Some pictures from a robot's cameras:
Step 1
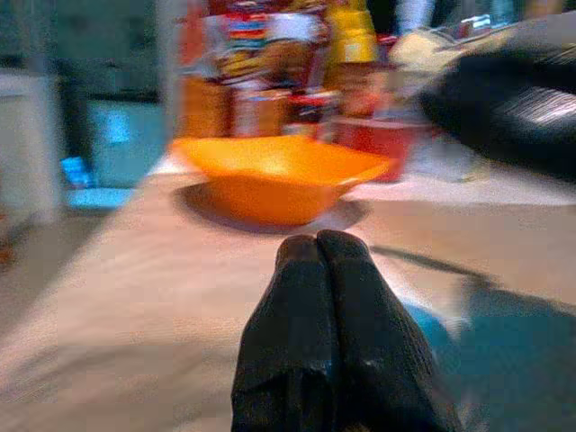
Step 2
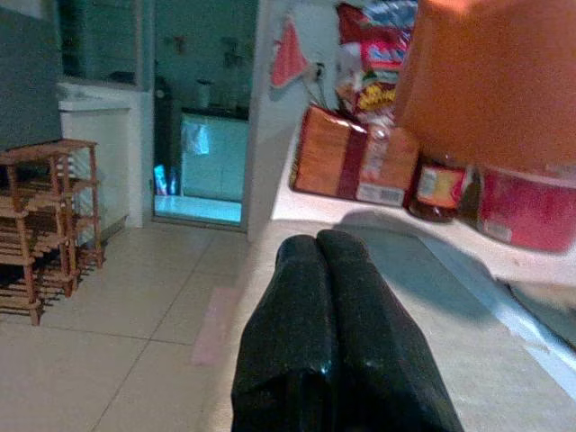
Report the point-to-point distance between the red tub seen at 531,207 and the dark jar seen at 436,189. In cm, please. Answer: 10.5
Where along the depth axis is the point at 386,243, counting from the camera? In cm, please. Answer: 38.6
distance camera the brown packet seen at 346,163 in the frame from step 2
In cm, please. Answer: 51.2
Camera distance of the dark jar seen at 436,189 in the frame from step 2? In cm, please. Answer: 46.8
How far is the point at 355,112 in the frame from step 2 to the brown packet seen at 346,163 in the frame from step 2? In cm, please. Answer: 6.9
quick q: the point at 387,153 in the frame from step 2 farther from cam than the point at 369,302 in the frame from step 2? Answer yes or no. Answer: yes
